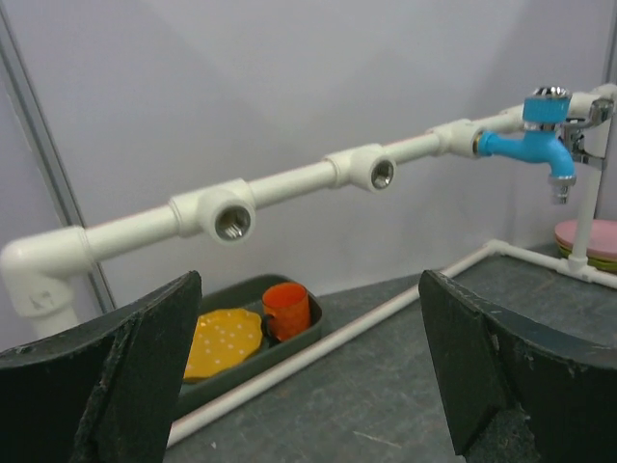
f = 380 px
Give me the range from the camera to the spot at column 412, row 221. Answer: 35.3 inches
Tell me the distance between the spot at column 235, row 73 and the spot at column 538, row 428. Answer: 29.1 inches
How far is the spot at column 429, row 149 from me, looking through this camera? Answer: 16.5 inches
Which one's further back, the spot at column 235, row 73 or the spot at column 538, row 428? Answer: the spot at column 235, row 73
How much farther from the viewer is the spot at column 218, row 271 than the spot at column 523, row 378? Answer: 29.8 inches
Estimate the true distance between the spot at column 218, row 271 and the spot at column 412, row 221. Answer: 18.2 inches
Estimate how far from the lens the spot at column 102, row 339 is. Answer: 3.2 inches
